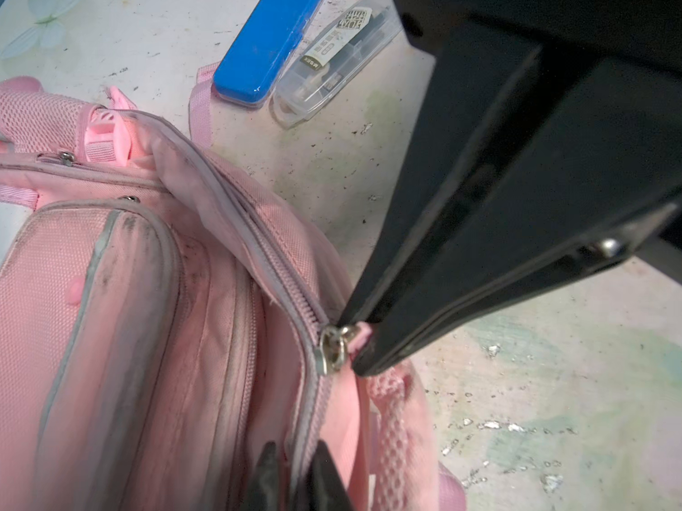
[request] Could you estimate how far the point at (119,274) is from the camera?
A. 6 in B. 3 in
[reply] A
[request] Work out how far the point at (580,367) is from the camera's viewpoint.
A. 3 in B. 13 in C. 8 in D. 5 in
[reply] C
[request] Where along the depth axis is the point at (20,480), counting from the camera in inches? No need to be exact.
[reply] 5 in.
